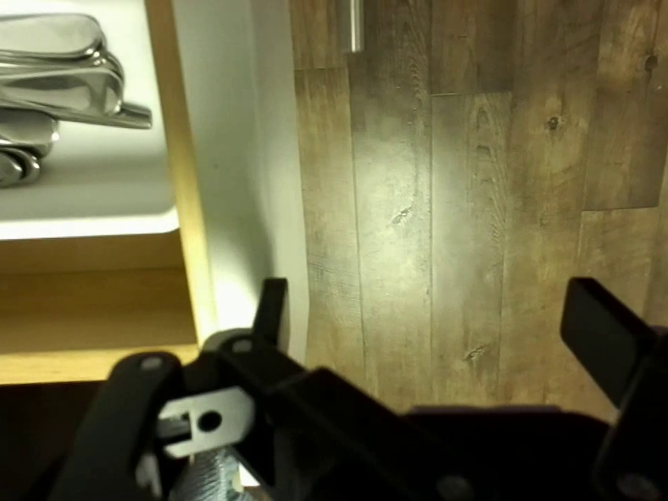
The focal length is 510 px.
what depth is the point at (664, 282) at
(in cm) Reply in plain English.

About 107.7 cm from the camera.

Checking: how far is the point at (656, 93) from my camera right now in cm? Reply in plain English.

Roughly 94.0 cm.

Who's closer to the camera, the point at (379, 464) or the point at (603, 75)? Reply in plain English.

That's the point at (379, 464).

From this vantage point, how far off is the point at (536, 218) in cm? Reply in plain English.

102.0 cm from the camera.

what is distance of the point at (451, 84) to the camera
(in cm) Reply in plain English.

92.6 cm or so.

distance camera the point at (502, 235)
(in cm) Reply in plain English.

103.1 cm or so.

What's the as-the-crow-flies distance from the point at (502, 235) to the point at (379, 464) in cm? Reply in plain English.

That's roughly 101.5 cm.

